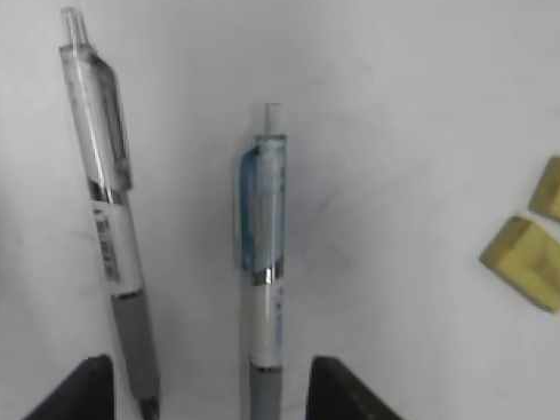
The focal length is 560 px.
Which vertical edge of the picture, right or left, is furthest from the yellow eraser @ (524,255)? Left.
If a hand at the photo's centre retreats from the yellow eraser, does it go left or right? Left.
